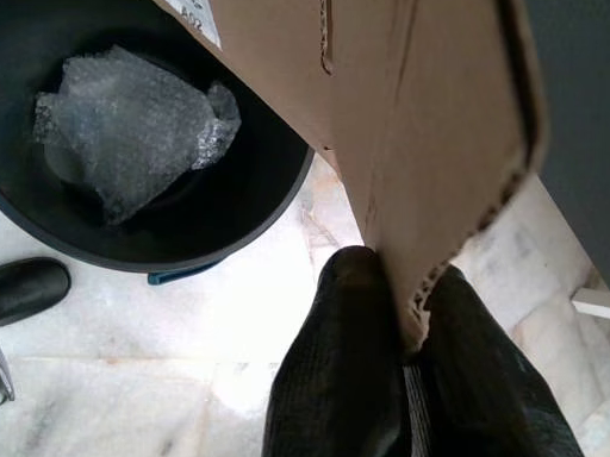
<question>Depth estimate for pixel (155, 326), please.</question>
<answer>67.4 centimeters.</answer>
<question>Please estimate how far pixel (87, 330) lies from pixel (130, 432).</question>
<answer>16.3 centimeters.</answer>
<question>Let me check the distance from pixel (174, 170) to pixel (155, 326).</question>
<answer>26.0 centimeters.</answer>
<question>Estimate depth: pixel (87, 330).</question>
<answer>64.0 centimeters.</answer>
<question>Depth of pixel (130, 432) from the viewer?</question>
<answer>68.0 centimeters.</answer>
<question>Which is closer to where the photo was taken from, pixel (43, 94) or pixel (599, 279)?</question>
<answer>Pixel (43, 94).</answer>
